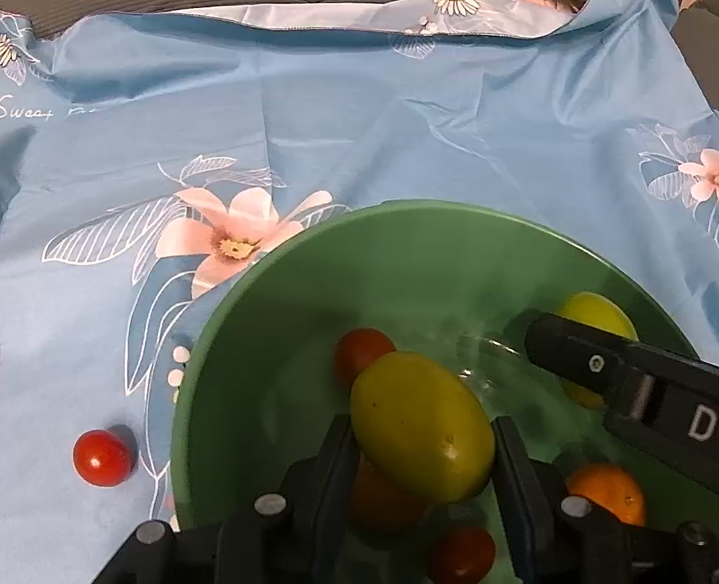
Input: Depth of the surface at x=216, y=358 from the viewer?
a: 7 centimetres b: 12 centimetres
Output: b
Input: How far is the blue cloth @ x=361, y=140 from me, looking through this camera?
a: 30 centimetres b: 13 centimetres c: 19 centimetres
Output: a
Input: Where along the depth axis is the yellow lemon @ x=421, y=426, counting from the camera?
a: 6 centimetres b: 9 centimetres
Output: b
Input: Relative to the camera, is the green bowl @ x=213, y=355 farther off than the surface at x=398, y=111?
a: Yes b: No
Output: b
